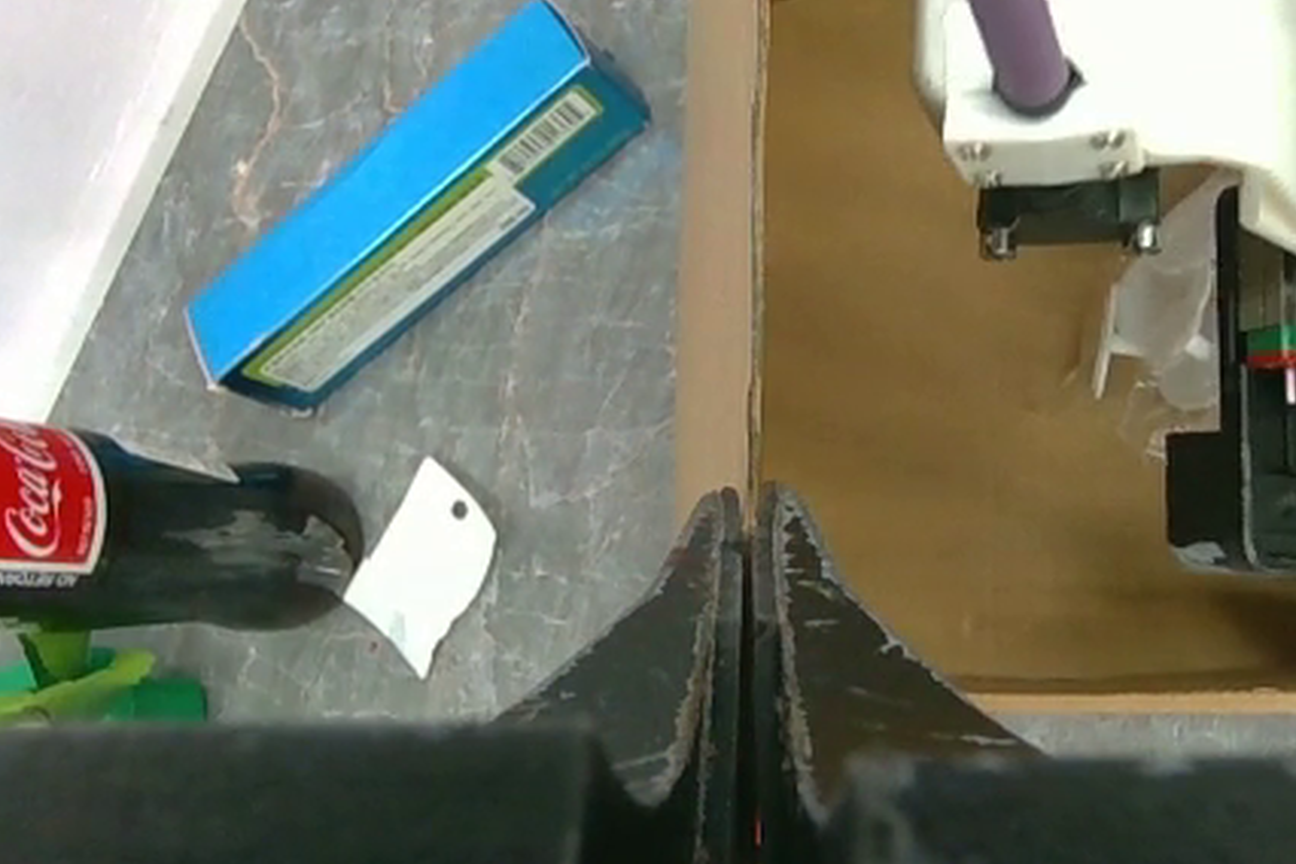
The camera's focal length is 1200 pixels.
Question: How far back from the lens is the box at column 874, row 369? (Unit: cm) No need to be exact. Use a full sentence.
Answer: The estimated depth of the box at column 874, row 369 from the camera is 41 cm.

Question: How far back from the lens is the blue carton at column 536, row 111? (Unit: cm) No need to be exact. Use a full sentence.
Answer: The estimated depth of the blue carton at column 536, row 111 from the camera is 43 cm.

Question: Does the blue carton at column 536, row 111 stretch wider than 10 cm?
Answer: nope

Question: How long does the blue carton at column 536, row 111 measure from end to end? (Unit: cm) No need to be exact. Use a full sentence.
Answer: From one end to the other, the blue carton at column 536, row 111 is roughly 19 cm.

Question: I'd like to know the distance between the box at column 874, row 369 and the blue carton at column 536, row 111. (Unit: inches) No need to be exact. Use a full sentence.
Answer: The actual distance between the box at column 874, row 369 and the blue carton at column 536, row 111 is close to 6 in.

